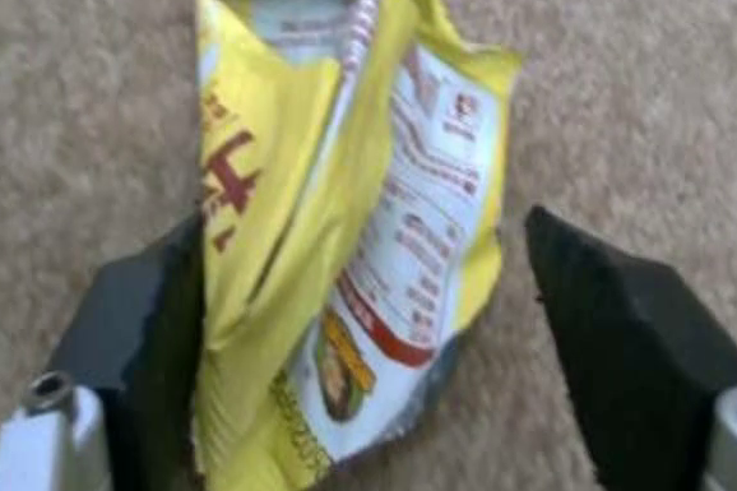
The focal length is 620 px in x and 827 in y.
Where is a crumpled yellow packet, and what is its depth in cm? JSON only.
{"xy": [351, 219], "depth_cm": 11.5}
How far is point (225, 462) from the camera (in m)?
0.107
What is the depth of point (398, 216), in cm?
12.7
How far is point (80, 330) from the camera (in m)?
0.087
